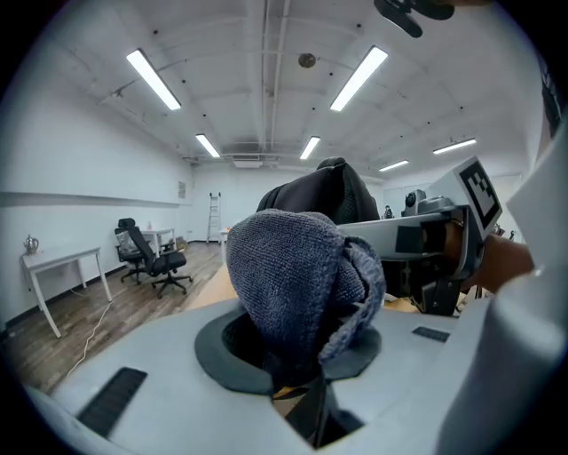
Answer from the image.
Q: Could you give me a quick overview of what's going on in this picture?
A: A wide-angle view from a gripper shows a bunched cloth close to the camera in a bright, white-walled room. Behind it are office chairs, white tables and a ladder by the far wall. Long lights run across the white ceiling.
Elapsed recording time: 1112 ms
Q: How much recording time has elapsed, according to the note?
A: The elapsed recording time is 1112 ms.
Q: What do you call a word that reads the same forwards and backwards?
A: A palindrome
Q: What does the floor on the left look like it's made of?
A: Wood or wood-look planks
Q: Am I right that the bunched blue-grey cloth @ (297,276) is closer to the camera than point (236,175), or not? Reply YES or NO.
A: YES.
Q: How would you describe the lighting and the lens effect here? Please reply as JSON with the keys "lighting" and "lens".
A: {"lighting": "bright indoor ceiling lights", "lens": "wide-angle fisheye with dark corners"}
